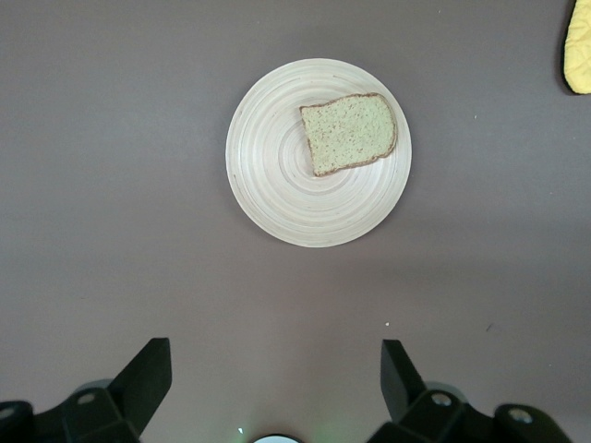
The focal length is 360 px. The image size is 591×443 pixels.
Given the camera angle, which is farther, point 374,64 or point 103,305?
point 103,305

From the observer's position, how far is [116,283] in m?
0.671

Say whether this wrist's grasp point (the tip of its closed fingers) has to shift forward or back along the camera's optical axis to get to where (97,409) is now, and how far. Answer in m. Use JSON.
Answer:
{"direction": "back", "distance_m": 0.065}

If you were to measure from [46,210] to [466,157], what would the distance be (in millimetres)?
761

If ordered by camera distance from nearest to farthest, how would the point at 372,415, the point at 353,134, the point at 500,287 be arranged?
the point at 353,134
the point at 500,287
the point at 372,415

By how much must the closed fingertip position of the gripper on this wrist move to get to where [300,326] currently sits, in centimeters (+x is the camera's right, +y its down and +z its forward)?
(1.4, 12.7, 50.7)

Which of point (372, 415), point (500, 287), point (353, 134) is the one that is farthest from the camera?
point (372, 415)

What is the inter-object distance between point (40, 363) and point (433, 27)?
95.5 centimetres

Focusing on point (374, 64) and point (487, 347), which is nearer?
point (374, 64)

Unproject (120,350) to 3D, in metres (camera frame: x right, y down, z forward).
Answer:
(-0.347, 0.243, 0.692)

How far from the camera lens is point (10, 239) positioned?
0.665m

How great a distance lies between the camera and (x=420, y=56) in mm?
593

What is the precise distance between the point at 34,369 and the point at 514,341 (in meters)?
0.929

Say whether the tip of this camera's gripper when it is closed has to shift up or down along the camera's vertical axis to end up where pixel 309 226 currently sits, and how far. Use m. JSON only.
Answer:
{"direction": "up", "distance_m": 0.060}

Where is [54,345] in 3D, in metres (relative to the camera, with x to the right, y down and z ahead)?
(-0.479, 0.236, 0.696)

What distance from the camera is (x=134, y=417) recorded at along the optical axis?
4.73 inches

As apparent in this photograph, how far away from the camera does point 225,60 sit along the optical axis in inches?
23.86

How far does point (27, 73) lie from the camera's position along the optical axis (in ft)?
2.023

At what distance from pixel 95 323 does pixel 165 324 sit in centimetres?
13.8

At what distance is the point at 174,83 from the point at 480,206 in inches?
22.52

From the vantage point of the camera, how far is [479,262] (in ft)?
2.095

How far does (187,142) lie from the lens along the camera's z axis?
0.629m

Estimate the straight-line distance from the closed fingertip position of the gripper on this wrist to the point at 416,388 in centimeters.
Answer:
7.0

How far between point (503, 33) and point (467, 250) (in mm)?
365

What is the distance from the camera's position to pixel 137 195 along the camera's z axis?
0.644 meters

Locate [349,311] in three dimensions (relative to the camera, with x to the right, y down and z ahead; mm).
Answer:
(95, 160, 664)

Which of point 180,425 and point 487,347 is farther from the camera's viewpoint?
point 180,425
